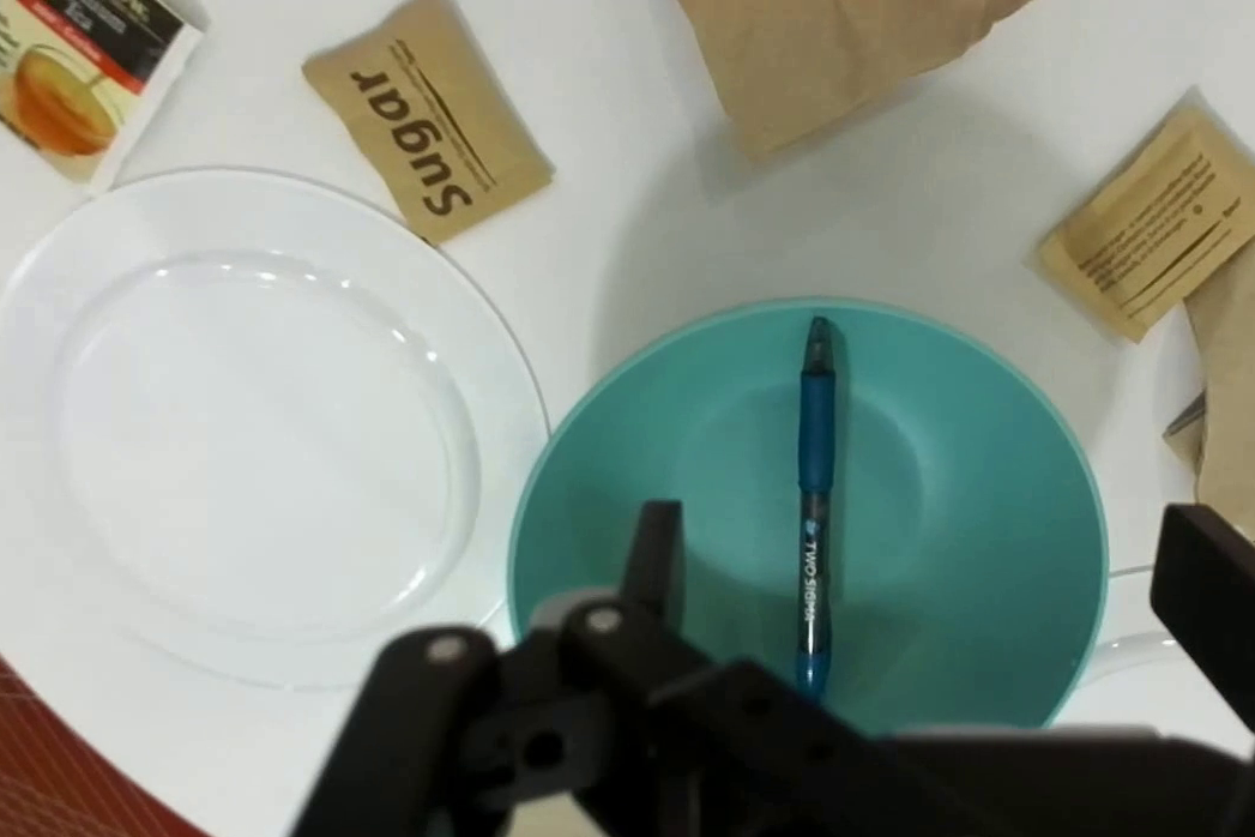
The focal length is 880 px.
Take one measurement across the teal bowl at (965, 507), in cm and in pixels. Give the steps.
Physical size ≈ 16.2 cm
Opposite edges: (559, 428), (1104, 585)
Size in the image = √((1104 - 559)² + (585 - 428)²) = 567 px
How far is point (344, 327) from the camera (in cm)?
28.2
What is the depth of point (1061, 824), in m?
0.083
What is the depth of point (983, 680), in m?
0.293
